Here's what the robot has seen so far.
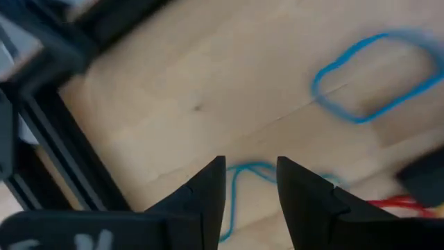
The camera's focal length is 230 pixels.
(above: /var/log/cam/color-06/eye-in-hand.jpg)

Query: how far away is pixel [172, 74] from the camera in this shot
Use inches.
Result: Close to 6 inches.
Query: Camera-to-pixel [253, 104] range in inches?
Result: The depth is 6 inches.
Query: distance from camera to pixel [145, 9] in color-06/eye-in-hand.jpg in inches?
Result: The depth is 6 inches.
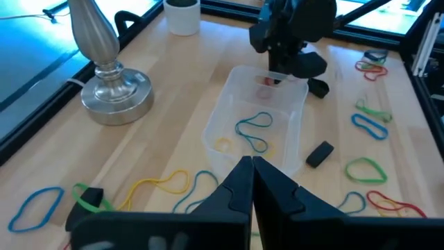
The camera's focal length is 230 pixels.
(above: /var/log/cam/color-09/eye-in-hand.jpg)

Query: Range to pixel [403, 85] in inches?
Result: Close to 21 inches.
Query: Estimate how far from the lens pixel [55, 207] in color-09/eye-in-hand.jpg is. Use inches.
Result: That's 12 inches.
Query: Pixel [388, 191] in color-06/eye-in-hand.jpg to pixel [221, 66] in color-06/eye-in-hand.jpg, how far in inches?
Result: Roughly 5 inches in a straight line.
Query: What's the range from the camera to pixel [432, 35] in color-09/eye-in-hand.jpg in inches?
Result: Around 22 inches.
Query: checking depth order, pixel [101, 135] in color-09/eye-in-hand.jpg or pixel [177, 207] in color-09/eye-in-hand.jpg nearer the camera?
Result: That's pixel [177, 207] in color-09/eye-in-hand.jpg.
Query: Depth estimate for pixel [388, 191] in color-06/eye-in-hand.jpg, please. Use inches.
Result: Roughly 6 inches from the viewpoint.
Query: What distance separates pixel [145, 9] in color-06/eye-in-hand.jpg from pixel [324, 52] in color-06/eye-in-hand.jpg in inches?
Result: Approximately 4 inches.
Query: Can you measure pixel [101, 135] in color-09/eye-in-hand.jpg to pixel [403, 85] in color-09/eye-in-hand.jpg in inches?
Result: Just about 27 inches.
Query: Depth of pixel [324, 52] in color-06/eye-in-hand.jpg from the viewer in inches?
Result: Approximately 5 inches.
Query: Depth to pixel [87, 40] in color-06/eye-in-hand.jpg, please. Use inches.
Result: Maybe 5 inches.
